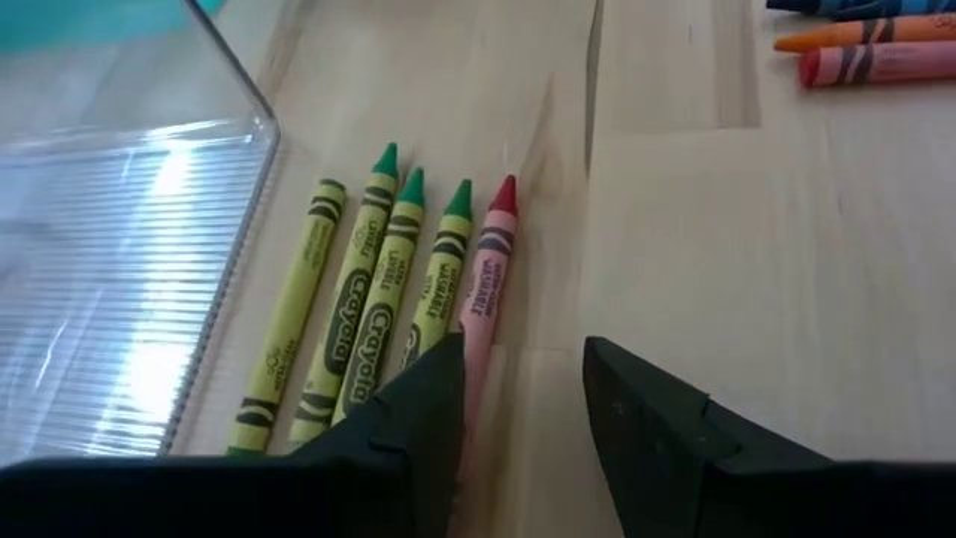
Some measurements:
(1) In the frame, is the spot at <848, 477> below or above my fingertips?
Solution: below
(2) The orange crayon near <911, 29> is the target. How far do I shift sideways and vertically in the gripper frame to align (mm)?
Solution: right 96mm; up 72mm
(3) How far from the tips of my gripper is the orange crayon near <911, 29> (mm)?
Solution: 125mm
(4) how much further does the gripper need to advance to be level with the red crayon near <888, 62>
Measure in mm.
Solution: 32mm
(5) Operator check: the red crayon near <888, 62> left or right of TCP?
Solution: right
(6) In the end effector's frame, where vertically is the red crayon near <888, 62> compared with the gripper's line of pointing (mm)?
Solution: up 64mm
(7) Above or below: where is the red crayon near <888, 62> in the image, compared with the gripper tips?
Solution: above
